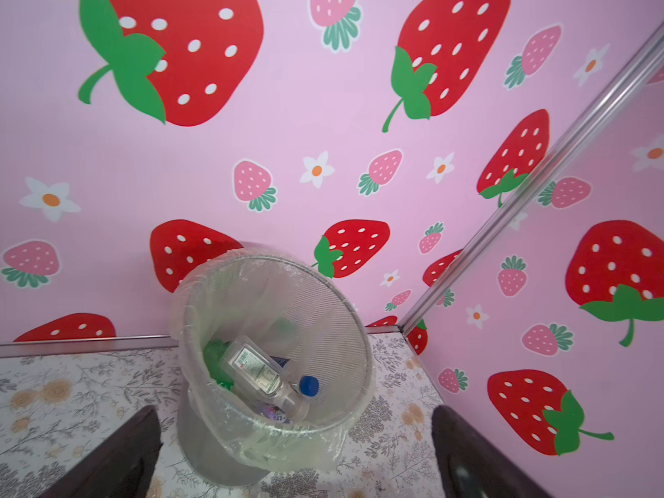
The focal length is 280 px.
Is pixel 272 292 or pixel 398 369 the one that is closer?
pixel 272 292

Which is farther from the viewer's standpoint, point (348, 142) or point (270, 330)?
point (270, 330)

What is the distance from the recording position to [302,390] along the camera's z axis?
47.6cm

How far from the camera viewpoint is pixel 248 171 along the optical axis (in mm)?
441

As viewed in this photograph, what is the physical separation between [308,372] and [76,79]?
0.506 m

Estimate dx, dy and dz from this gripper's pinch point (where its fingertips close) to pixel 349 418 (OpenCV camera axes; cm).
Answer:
(3.0, 12.1, 21.7)

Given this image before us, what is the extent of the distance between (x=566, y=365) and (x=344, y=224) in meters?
0.561

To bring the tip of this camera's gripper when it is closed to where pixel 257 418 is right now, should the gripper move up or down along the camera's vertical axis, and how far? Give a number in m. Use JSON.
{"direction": "down", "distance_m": 0.102}

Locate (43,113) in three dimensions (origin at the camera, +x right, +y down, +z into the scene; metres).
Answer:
(-0.333, -0.148, 0.289)

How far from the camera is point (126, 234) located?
0.413 meters

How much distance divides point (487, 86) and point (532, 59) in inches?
3.14

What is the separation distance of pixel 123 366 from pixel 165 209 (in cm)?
30.3

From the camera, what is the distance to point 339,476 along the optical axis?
20.79 inches

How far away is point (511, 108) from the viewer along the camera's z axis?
1.914 ft

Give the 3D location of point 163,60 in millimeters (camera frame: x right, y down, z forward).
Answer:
(-199, -207, 314)

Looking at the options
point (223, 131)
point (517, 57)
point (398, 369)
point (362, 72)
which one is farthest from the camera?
point (398, 369)

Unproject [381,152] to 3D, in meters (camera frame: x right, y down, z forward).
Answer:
(0.085, -0.161, 0.526)

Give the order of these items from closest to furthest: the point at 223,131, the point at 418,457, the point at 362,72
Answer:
the point at 223,131
the point at 362,72
the point at 418,457

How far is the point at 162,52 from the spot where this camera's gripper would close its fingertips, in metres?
0.391

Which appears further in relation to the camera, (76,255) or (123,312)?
(123,312)

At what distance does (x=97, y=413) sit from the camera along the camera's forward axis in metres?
0.410

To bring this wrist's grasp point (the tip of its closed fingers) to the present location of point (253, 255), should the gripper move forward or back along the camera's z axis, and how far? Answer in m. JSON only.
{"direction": "forward", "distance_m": 0.346}

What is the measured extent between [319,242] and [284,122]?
0.252 meters

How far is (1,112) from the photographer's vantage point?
272 mm

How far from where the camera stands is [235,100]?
373 millimetres

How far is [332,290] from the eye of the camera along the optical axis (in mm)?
475

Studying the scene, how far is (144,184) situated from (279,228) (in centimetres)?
23.5
